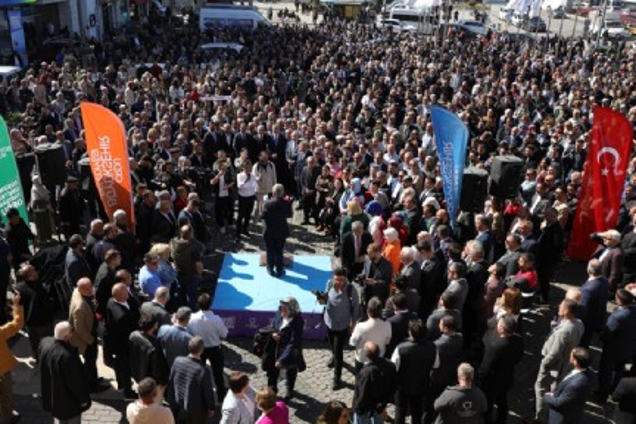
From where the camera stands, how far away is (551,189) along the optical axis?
11.2 m

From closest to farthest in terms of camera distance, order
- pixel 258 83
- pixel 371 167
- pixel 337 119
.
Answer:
pixel 371 167 < pixel 337 119 < pixel 258 83

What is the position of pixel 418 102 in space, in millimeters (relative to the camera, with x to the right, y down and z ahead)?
(3023, -3318, 18448)

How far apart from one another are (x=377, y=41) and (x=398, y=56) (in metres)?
6.05

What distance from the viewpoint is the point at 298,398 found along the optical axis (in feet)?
24.8

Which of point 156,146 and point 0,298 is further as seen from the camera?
point 156,146

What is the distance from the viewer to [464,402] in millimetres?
5797

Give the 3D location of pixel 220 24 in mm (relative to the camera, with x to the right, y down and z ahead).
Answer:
(-6537, -12525, 39656)

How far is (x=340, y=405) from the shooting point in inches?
202

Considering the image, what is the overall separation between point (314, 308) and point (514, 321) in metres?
3.08

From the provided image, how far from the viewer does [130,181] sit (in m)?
9.67

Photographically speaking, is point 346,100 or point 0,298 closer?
point 0,298

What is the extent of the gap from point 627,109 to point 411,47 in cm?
1320

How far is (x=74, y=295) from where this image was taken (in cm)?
683

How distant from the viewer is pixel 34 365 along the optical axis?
7.83 metres

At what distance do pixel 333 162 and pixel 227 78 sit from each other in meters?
10.2

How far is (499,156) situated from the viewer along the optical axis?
39.5 ft

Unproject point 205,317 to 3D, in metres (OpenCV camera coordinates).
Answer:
(-1.26, 1.17, 6.66)

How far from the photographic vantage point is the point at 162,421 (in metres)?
5.40

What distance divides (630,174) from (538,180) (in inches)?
89.5

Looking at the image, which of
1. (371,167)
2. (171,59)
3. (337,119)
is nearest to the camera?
(371,167)

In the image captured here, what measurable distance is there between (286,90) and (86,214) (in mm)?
10691

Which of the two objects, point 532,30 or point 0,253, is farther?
point 532,30
